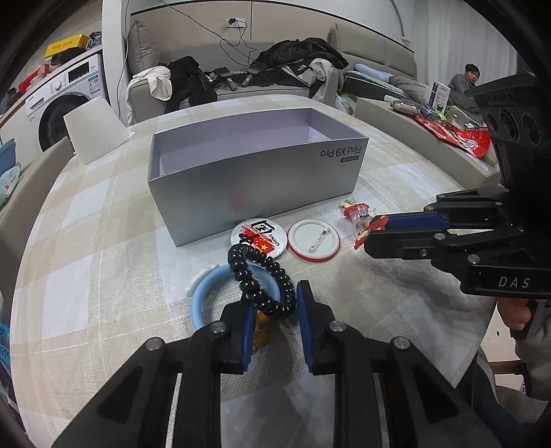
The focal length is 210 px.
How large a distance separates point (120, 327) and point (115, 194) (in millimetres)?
174

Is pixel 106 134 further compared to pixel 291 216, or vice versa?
pixel 106 134

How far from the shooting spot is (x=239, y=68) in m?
1.20

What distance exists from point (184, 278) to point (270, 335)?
0.07 meters

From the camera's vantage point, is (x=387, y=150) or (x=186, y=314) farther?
(x=387, y=150)

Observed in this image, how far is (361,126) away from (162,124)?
426 millimetres

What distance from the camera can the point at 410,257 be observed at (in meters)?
0.10

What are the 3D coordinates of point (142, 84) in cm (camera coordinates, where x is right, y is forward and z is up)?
(-66.3, 69.2, 74.7)

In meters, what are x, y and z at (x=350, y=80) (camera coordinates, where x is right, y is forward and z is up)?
(0.734, 1.583, 1.523)

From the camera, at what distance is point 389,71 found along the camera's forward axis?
1820 mm

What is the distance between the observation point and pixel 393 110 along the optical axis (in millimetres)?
370

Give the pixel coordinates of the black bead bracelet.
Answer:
(265, 272)

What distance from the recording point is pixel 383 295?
13.4 centimetres

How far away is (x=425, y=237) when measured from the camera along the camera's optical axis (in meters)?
0.10

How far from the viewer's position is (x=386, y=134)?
1.200 ft

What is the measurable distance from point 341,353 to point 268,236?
0.11 meters

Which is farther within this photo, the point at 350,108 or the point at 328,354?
the point at 350,108

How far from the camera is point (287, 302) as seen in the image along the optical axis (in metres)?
0.12
